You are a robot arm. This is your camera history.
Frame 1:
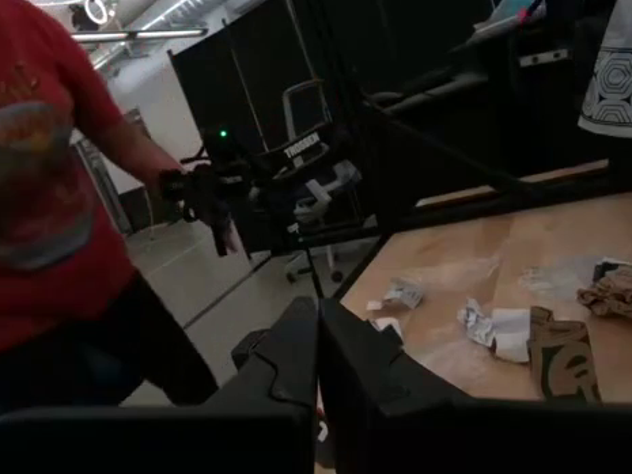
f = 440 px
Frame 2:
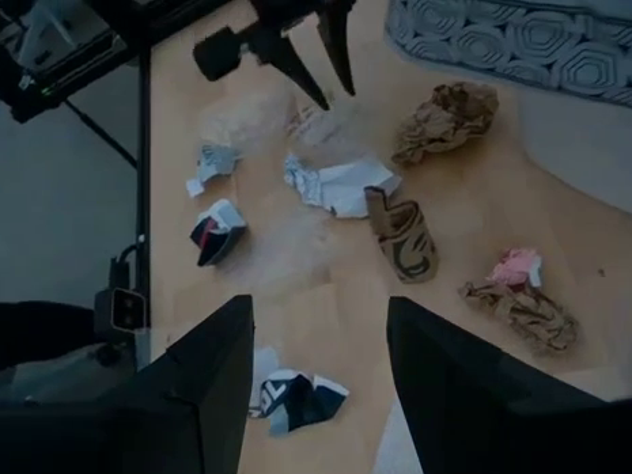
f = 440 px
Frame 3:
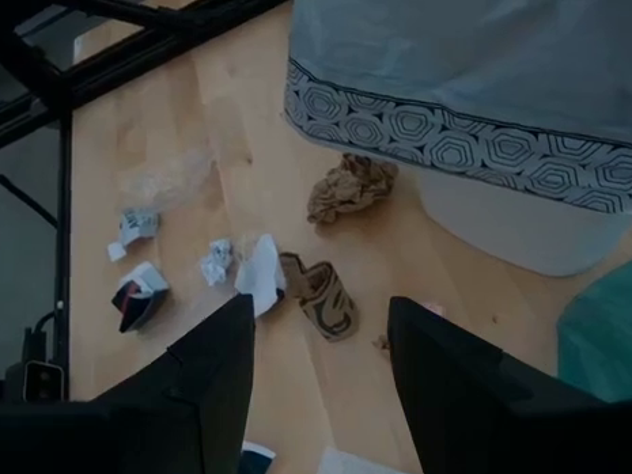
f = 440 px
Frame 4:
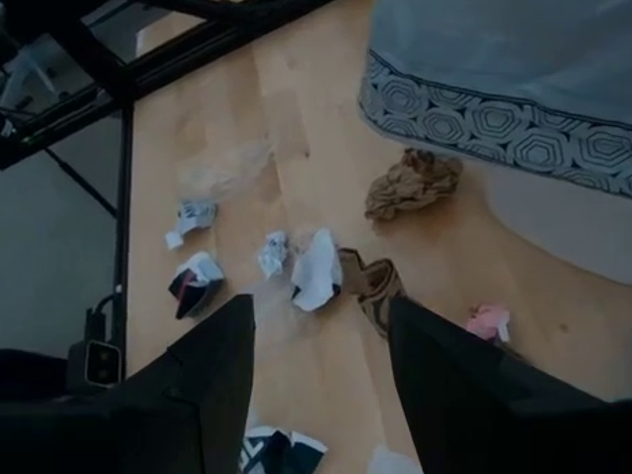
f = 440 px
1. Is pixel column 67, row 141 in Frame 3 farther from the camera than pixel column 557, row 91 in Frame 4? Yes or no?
Yes
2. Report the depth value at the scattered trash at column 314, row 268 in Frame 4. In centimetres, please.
40.5 centimeters
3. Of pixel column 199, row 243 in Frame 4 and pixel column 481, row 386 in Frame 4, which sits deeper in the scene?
Pixel column 199, row 243 in Frame 4
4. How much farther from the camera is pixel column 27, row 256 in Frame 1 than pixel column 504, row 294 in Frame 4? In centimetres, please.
22.2 centimeters
